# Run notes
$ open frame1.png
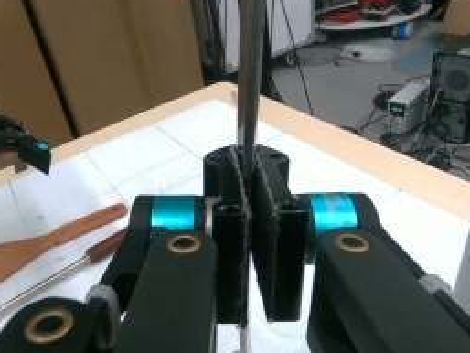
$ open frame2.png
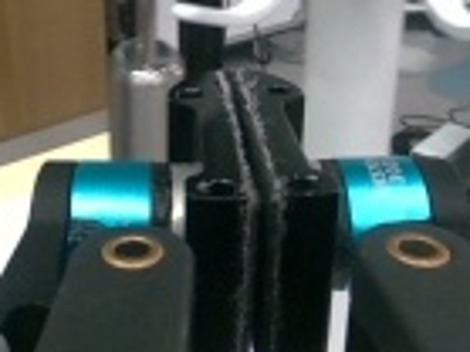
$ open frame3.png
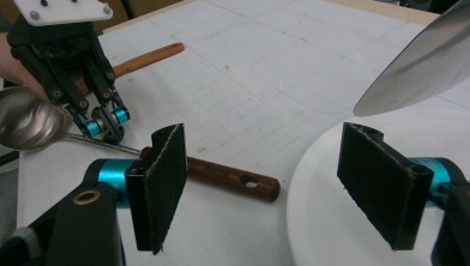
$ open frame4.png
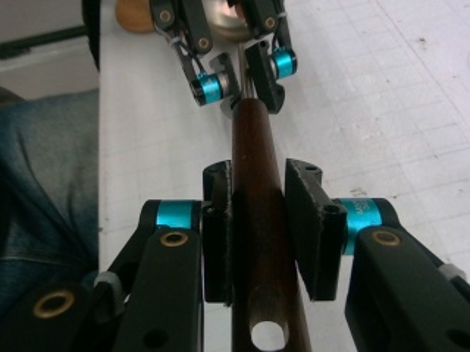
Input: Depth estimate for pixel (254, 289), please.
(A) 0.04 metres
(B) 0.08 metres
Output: (B)
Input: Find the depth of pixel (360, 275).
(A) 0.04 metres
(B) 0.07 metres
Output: (B)
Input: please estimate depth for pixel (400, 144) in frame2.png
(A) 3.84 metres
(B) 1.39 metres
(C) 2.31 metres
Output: (C)
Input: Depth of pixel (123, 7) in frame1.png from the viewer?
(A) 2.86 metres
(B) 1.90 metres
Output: (B)
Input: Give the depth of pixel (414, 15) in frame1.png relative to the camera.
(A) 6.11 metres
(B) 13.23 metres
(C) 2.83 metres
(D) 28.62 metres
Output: (C)
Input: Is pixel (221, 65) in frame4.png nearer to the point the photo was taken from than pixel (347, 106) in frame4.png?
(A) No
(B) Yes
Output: (B)
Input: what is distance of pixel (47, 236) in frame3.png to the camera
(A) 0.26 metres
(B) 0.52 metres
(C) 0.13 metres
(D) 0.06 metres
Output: (D)
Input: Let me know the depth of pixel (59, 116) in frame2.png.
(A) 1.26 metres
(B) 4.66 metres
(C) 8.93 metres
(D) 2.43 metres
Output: (D)
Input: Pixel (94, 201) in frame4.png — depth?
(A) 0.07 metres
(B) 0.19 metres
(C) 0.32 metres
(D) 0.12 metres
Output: (C)
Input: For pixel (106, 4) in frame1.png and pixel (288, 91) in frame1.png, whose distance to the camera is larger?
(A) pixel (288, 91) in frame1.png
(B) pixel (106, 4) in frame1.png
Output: (A)
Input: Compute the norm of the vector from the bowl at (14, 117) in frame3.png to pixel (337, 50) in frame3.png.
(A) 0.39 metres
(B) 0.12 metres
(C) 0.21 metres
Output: (A)
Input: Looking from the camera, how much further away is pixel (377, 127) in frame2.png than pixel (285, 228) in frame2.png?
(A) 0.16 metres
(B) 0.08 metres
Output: (B)
